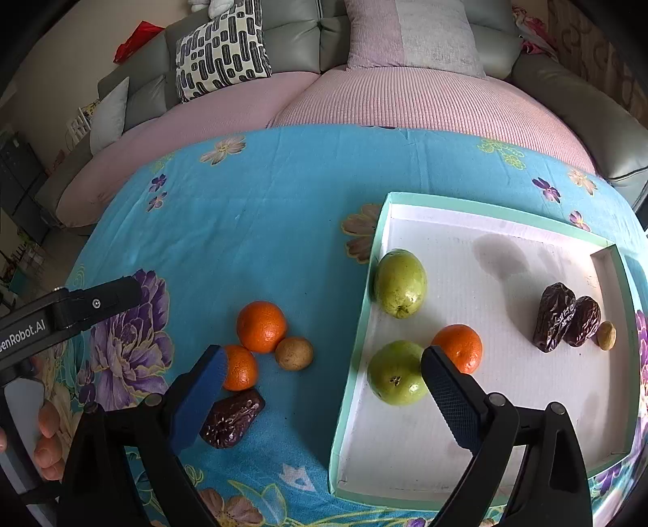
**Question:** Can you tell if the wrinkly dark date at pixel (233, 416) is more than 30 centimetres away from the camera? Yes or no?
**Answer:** no

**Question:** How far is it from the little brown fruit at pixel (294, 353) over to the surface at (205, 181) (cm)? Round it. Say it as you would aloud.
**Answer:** twenty-nine centimetres

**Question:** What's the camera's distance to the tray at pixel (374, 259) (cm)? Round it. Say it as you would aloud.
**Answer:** seventeen centimetres

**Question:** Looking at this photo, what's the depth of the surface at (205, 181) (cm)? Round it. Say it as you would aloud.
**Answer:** thirty-one centimetres

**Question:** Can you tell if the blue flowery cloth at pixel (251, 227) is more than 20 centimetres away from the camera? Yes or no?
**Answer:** yes

